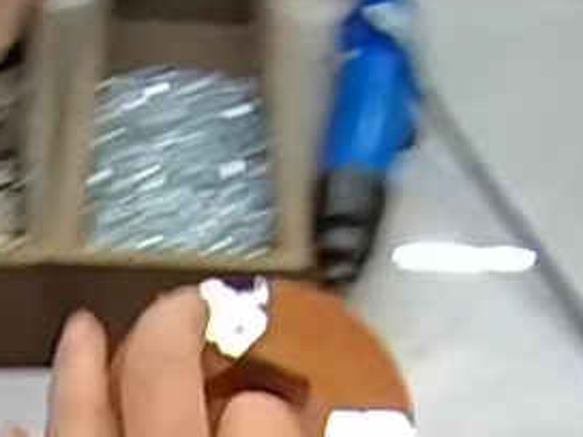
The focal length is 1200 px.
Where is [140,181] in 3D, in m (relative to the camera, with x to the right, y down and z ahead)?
(-0.071, -0.018, 0.558)

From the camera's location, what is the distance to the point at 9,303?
473mm

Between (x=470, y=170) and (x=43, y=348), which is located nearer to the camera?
(x=43, y=348)

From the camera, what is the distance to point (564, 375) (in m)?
0.528

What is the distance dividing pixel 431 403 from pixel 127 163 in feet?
0.581

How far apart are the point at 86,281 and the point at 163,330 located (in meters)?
0.186

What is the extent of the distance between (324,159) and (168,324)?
0.460 m

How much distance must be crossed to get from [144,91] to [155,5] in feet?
0.287

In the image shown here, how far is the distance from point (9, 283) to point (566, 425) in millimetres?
236

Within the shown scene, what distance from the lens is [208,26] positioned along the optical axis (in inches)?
27.54

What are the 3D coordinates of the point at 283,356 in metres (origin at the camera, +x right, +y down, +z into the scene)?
(-0.002, 0.037, 0.320)

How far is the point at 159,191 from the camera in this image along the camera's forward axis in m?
0.559

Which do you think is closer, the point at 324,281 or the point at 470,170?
the point at 324,281

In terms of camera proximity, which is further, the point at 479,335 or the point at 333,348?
the point at 479,335

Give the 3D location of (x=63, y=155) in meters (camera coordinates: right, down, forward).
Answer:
(-0.101, -0.028, 0.526)

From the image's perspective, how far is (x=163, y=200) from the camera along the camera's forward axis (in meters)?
0.556

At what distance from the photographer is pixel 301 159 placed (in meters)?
0.737

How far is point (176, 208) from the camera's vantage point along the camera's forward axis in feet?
1.817

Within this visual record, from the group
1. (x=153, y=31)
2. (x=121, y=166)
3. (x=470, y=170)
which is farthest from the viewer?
(x=153, y=31)

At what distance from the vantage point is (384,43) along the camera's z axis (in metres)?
0.642

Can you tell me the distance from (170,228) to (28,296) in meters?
0.092

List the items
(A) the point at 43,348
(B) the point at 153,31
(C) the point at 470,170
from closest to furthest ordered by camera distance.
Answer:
1. (A) the point at 43,348
2. (C) the point at 470,170
3. (B) the point at 153,31

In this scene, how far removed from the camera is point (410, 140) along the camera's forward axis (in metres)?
0.628
